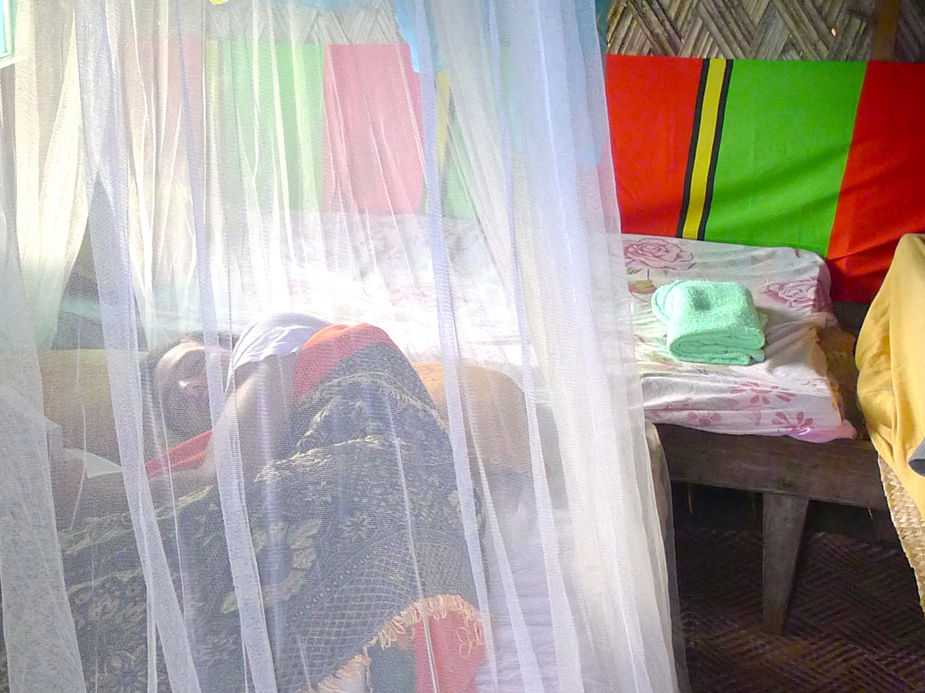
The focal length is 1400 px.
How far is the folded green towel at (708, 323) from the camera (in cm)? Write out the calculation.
Edges: (656, 313), (758, 313)
Real size ≈ 20.8 cm
Apparent size = 758 - 656 = 102 px
Distance = focal length × real size / apparent size = 1400 × 20.8 / 102 = 285.5 cm
